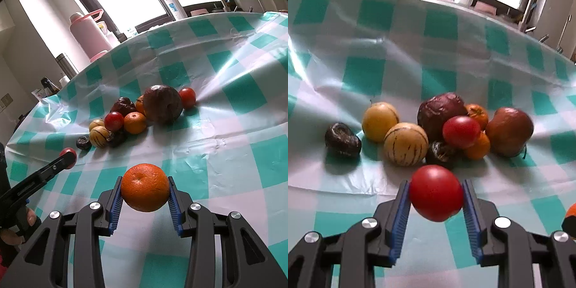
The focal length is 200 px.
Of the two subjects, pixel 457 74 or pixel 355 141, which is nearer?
pixel 355 141

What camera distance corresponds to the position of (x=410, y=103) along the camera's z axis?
0.268m

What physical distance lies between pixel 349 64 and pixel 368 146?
0.125m

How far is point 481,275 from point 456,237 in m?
0.041

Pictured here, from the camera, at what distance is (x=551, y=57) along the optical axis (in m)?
0.384

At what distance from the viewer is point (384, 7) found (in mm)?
256

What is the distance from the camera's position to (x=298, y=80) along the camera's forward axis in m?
0.194

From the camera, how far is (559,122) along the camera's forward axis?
317mm

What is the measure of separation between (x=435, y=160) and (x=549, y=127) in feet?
0.781

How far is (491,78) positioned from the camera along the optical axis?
31.3 centimetres

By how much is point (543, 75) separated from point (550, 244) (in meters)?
0.411

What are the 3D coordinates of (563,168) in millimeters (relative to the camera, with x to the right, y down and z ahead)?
(222, 44, 276)

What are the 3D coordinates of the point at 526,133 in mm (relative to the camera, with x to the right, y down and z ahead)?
(119, -13, 227)

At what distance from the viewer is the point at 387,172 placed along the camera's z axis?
7.70 inches

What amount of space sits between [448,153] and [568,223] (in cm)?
14.1

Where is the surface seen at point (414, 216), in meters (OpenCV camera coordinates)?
(-0.016, 0.063, 0.165)

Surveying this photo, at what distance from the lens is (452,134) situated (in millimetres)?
200

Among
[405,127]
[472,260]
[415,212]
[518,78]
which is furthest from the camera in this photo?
[518,78]

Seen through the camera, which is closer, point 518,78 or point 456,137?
point 456,137

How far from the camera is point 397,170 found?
201 millimetres

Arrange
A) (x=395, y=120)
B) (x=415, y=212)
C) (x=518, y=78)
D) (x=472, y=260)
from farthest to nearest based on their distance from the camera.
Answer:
(x=518, y=78) > (x=395, y=120) > (x=415, y=212) > (x=472, y=260)

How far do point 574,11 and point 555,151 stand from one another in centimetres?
120.7

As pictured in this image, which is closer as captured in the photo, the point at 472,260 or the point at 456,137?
the point at 472,260
